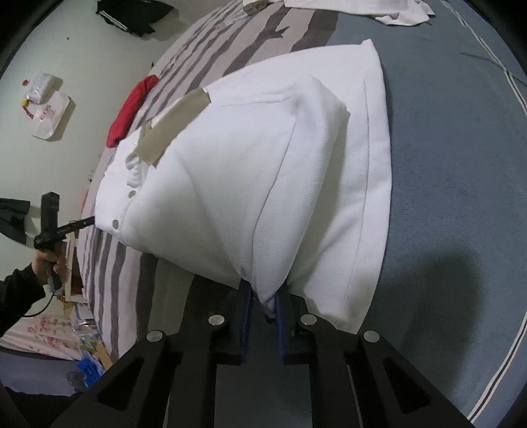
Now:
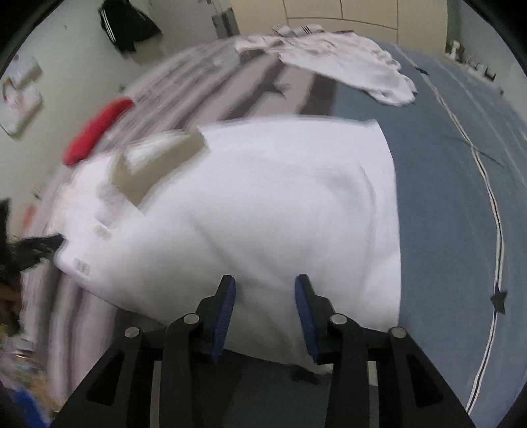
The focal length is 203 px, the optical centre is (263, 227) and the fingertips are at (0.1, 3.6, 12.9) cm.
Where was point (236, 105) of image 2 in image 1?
[240, 57]
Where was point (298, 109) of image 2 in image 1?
[293, 46]
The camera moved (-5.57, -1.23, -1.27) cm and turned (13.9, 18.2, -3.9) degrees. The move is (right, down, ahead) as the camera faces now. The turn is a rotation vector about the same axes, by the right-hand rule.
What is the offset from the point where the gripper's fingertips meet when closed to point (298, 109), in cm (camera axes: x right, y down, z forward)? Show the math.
Match in image 1: (293, 46)
Lens distortion: too large to triangulate
Estimated depth ≈ 22.4 cm
Right of the camera ≈ 4.4 cm
Down from the camera ≈ -15.0 cm
From the fingertips = (right, down, depth) - fingertips = (4.4, -15.0, 22.4) - (0.1, 3.6, 12.9) = (4.3, -18.6, 9.5) cm
Between the fingers? no
